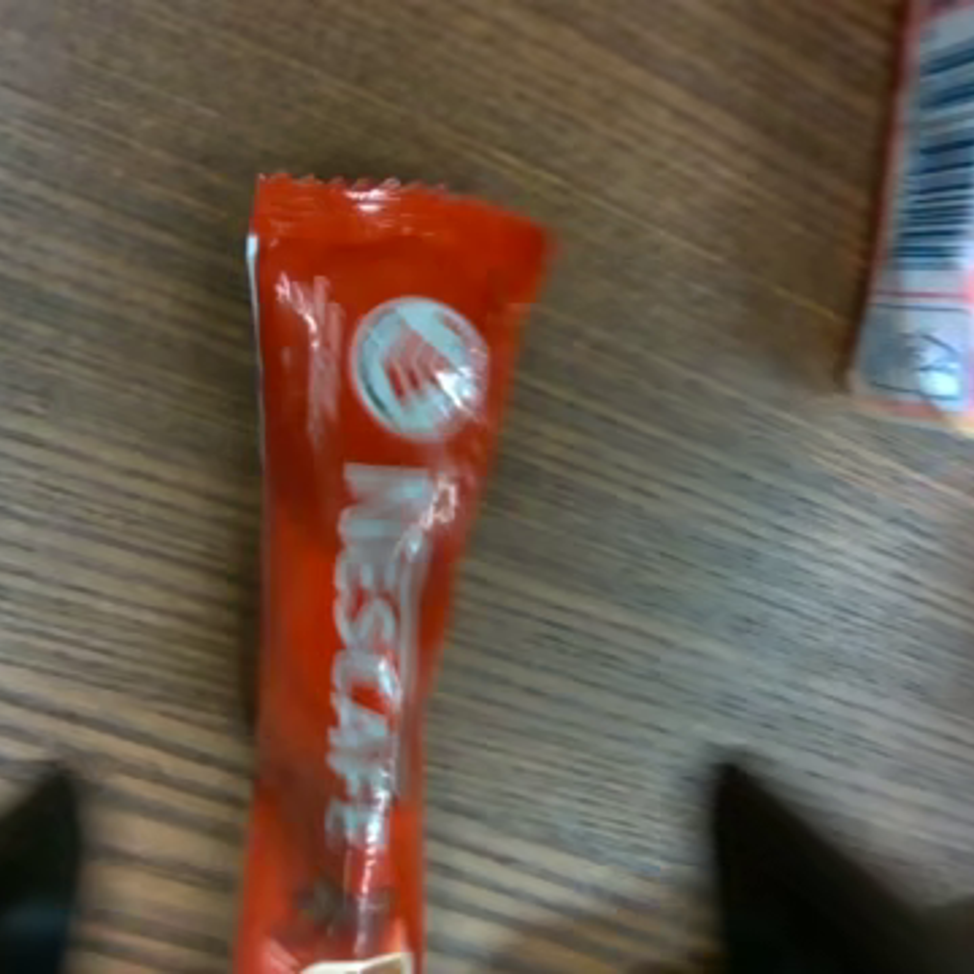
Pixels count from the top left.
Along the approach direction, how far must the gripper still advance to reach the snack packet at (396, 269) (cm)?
2.9
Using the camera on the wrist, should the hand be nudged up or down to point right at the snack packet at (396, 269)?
up
